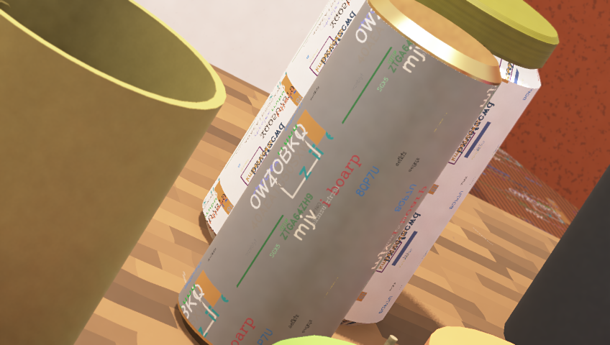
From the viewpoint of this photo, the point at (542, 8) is 168 inches away.
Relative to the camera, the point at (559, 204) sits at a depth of 163 inches.
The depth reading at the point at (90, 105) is 17 inches.
